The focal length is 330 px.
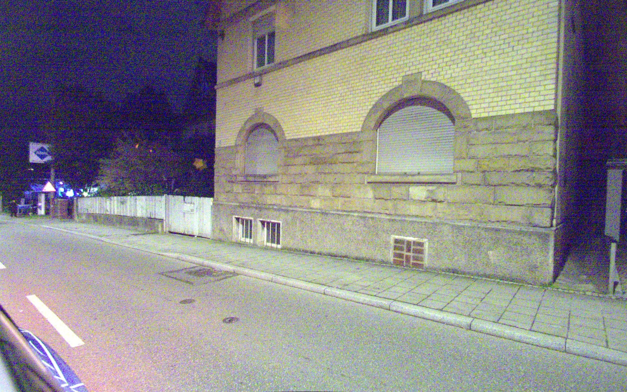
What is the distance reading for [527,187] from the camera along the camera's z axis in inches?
204

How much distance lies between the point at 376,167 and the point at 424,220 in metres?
1.57

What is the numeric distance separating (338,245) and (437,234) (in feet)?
7.58

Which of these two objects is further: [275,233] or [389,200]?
[275,233]

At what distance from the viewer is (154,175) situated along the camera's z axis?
16851mm

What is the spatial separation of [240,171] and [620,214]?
36.2ft

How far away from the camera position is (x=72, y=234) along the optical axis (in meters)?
14.5

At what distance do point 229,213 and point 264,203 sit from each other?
5.50 ft

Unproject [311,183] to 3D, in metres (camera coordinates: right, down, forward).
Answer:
(0.07, -0.29, 8.15)

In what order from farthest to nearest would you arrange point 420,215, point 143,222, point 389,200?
point 143,222 → point 389,200 → point 420,215

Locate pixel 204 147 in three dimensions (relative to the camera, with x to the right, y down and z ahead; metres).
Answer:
(-7.66, -3.36, 23.96)

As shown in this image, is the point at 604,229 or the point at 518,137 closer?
the point at 518,137

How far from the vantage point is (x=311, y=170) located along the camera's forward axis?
320 inches

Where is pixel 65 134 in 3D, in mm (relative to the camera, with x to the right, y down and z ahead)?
(-20273, -4900, 27201)

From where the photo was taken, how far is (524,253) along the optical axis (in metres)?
5.15

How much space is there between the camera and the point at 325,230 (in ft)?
25.3

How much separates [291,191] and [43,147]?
3090 cm

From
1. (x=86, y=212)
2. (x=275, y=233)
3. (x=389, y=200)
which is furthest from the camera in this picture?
(x=86, y=212)

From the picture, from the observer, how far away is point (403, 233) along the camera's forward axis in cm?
644

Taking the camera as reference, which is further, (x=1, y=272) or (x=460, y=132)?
(x=1, y=272)

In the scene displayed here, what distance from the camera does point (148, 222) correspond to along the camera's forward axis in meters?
14.1

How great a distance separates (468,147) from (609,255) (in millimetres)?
4264

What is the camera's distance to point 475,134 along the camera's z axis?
5.64 metres
